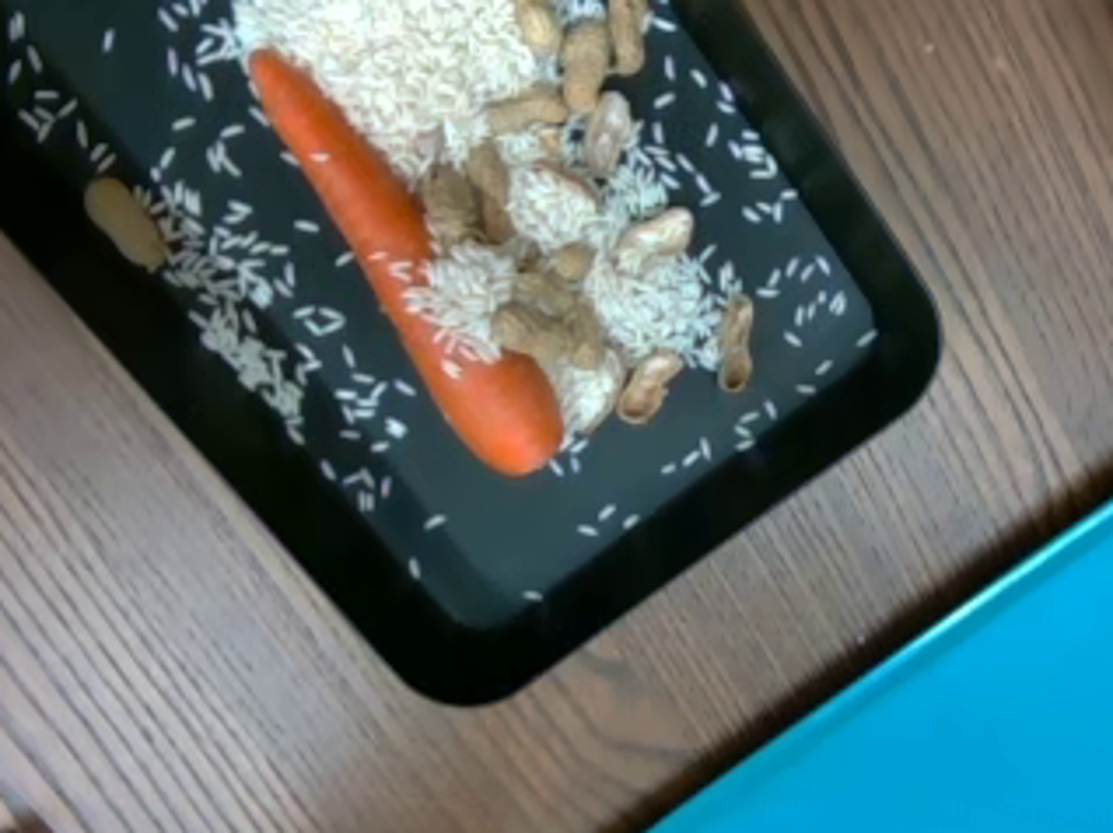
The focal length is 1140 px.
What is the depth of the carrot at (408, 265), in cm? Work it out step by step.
Real span: about 13.5 cm
Opposite edges: (265, 50), (541, 464)
Span in the image = sqrt((541 - 265)^2 + (464 - 50)^2) = 498 px
Distance from the camera = focal length * real span / span in the image = 1140 * 13.5 / 498 = 30.9 cm
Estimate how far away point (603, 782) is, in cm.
39.0
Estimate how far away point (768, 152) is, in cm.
33.5
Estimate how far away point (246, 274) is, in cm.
33.2
